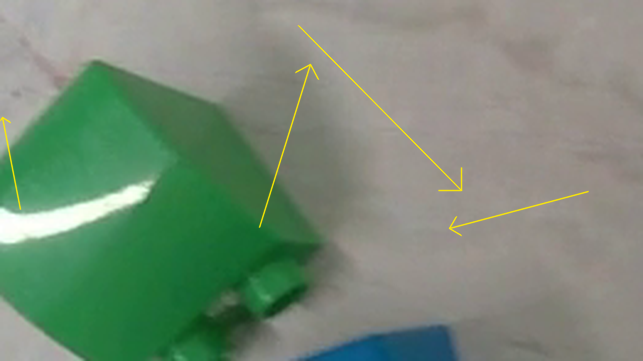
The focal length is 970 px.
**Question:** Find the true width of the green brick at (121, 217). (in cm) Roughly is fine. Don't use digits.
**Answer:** Four centimetres

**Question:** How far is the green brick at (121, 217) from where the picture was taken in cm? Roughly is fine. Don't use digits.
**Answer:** Twelve centimetres

